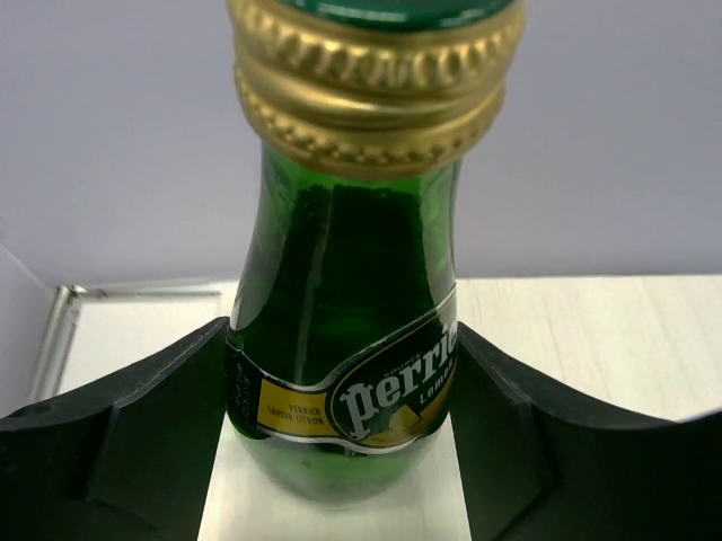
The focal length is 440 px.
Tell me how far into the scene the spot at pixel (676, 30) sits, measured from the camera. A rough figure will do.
32 centimeters.
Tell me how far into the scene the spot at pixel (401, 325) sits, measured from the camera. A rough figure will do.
10 centimeters.
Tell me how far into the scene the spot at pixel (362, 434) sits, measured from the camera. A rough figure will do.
11 centimeters.
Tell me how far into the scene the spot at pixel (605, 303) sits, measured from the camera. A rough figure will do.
24 centimeters.
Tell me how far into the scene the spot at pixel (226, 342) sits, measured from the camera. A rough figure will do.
13 centimeters.
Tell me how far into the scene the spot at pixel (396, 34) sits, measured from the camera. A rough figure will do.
6 centimeters.
